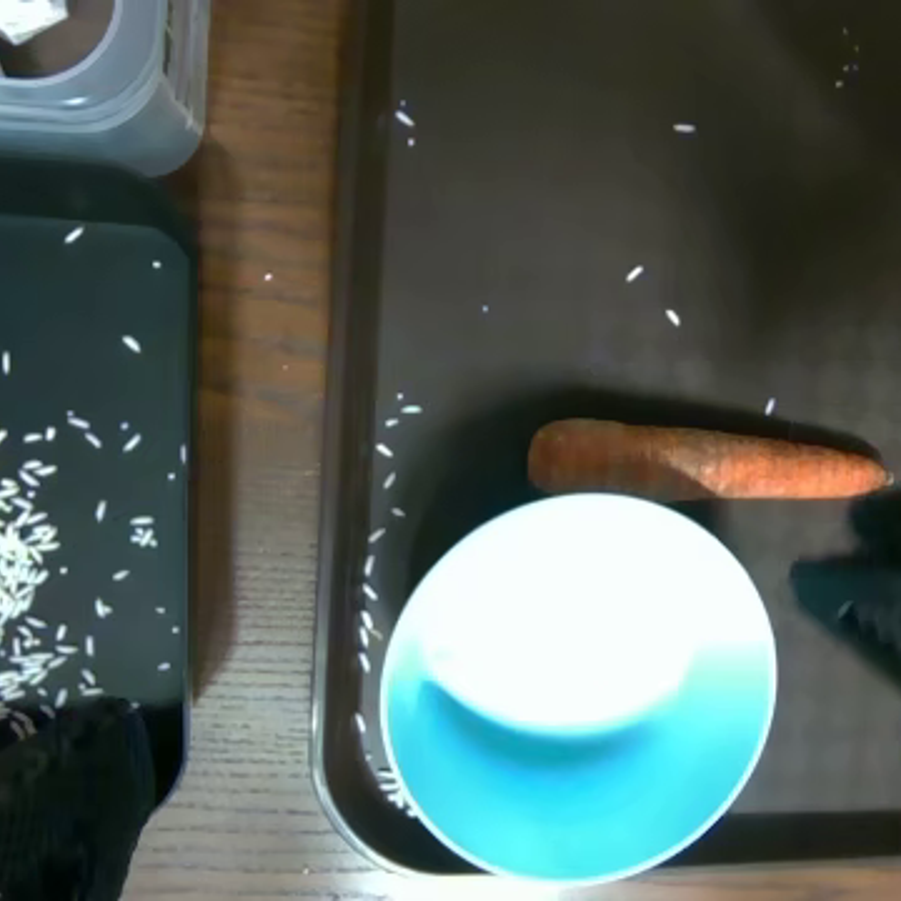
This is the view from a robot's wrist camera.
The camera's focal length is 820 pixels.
**Question:** Suppose a sheet of paper hides the photo's left half. Would most of the black tray at [58, 296] be hidden?
Options: no | yes
**Answer:** yes

**Question:** Would the left arm have the shorter reach to the black tray at [58, 296], if arms stood at the photo's left and right edges?
Options: yes | no
**Answer:** yes

